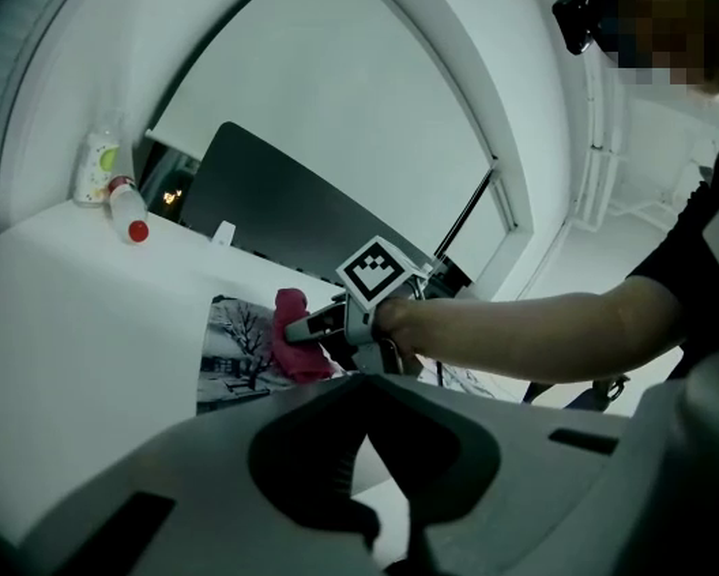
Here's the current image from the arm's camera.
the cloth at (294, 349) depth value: 269 millimeters.
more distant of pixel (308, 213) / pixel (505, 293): Pixel (505, 293).
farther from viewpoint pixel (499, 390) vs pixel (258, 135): Pixel (499, 390).
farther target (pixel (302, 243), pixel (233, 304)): Pixel (302, 243).
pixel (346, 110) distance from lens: 532 millimeters.
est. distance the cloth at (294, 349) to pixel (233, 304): 131 millimeters.
